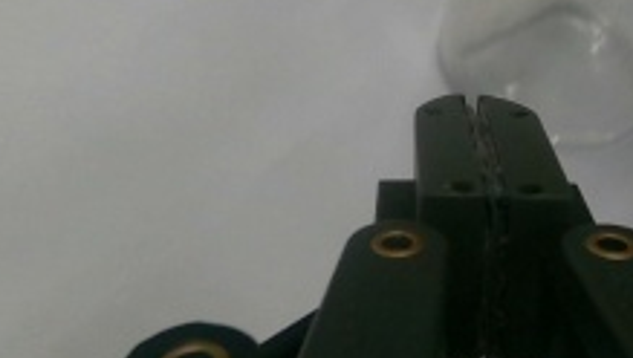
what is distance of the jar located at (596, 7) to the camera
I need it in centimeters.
14.2
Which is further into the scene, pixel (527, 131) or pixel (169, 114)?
pixel (169, 114)
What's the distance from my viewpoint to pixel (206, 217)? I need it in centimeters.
17.3
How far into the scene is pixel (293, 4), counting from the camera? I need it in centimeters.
22.1
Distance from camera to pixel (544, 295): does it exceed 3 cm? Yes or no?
Yes.
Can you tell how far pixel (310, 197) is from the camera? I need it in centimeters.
17.7
